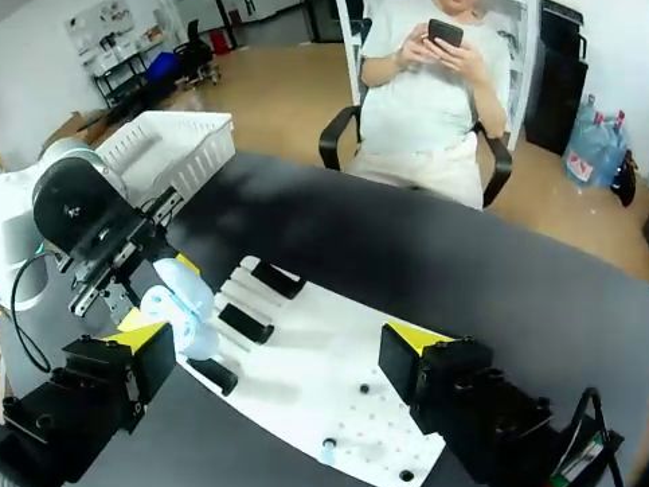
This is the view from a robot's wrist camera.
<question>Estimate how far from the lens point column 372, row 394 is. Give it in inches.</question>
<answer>Point column 372, row 394 sits about 9.3 in away.</answer>
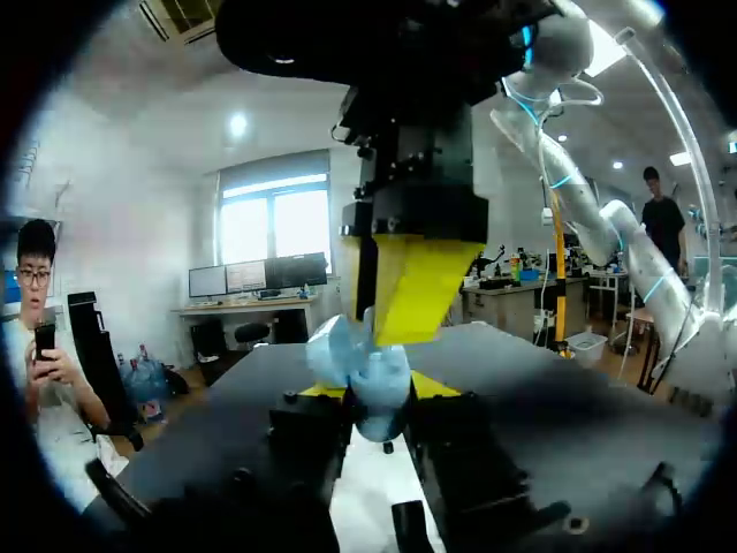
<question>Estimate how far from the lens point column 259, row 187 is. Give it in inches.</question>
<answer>Point column 259, row 187 sits about 105.2 in away.</answer>
